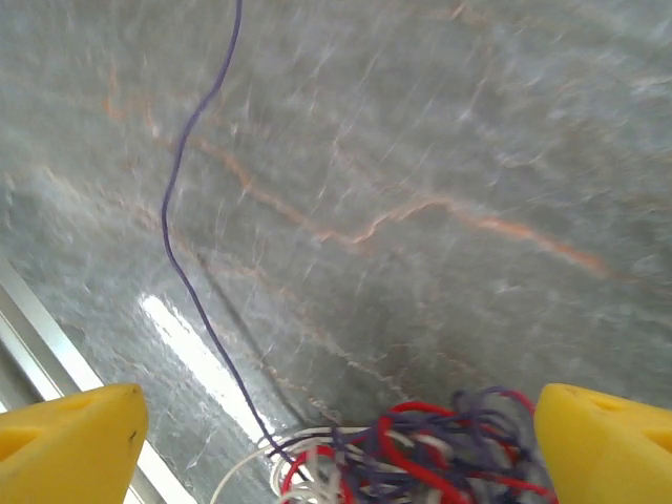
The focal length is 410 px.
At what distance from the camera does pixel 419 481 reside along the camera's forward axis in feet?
0.526

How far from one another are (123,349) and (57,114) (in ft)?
0.409

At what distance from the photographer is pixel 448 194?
181mm

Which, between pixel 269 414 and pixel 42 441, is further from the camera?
pixel 269 414

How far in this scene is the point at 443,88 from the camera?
0.189 meters

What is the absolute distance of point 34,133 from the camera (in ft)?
0.678

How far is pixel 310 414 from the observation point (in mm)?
173

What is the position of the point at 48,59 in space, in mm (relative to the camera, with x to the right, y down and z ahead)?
(-152, -99, 212)

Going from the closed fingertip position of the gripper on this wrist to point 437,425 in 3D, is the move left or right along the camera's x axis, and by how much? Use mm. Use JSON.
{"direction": "right", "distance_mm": 39}

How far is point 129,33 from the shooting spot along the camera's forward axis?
0.689 ft

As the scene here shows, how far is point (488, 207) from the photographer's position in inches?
7.04

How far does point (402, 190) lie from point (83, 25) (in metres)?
0.189

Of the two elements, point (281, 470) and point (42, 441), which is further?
point (281, 470)

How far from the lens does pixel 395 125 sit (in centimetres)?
18.9

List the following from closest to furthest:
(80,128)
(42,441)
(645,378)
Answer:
1. (42,441)
2. (645,378)
3. (80,128)

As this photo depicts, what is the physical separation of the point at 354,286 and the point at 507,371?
2.85 inches

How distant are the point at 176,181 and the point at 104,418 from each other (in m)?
0.138

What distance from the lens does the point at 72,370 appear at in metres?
0.183

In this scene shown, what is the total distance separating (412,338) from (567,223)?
0.272 feet

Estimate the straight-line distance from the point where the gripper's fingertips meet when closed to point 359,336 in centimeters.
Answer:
8.3

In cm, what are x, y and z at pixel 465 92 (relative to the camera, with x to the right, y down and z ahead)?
(5.8, -7.1, 18.8)

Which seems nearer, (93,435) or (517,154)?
(93,435)

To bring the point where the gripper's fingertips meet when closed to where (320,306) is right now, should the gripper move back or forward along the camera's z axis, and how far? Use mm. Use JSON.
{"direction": "forward", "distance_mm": 86}

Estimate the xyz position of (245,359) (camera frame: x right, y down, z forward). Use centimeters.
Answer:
(-4.2, 4.9, 17.9)

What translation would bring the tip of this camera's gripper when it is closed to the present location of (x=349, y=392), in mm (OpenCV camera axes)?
(3, 25, 80)

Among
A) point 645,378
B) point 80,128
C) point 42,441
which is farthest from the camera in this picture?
point 80,128

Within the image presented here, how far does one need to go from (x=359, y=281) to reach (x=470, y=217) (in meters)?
0.056
